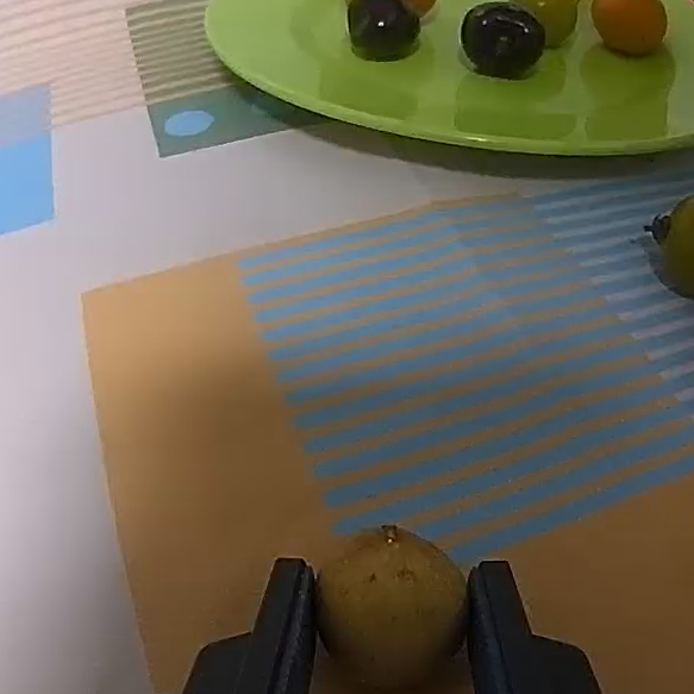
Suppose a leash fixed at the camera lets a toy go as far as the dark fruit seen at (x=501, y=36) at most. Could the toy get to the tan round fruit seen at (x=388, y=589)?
Yes
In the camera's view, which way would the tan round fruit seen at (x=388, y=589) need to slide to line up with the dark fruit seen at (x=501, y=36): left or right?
Right
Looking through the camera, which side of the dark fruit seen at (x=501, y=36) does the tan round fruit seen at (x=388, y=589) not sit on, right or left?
Right
